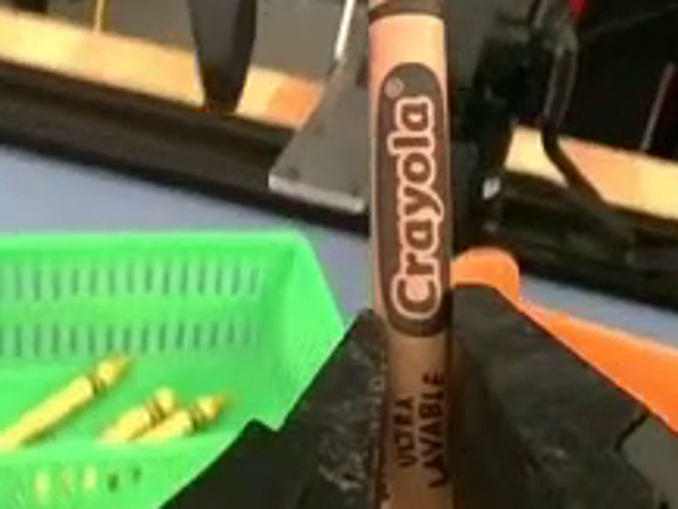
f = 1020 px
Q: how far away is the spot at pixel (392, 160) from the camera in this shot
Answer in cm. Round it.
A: That's 10 cm.
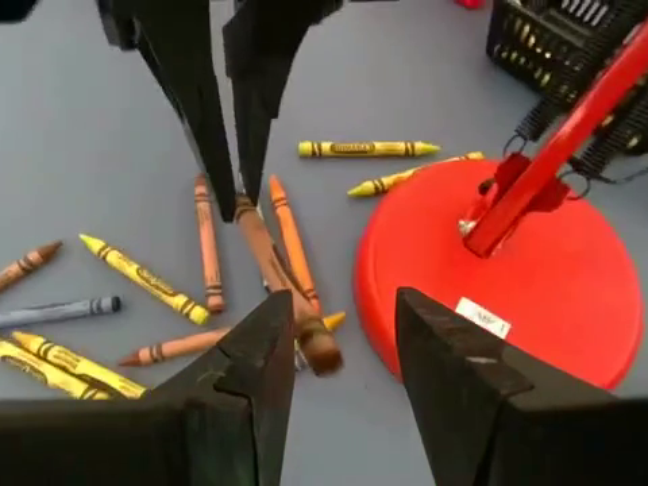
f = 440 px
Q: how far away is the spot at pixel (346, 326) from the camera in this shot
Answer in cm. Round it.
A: That's 24 cm.
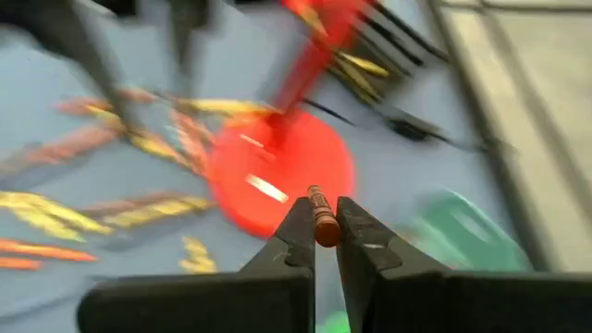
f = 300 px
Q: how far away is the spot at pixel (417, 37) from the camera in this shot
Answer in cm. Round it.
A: That's 38 cm.
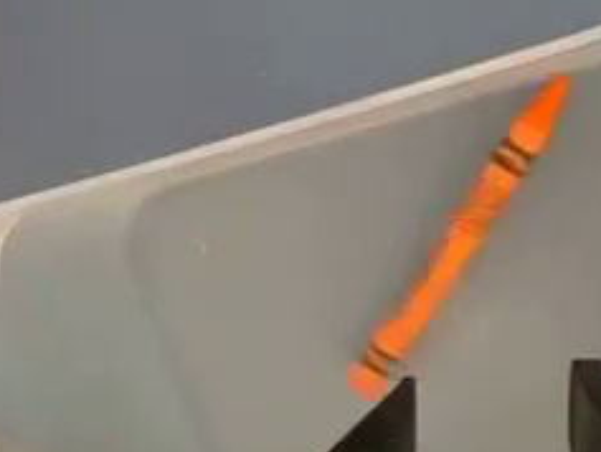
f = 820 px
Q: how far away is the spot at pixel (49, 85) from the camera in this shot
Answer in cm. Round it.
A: That's 23 cm.
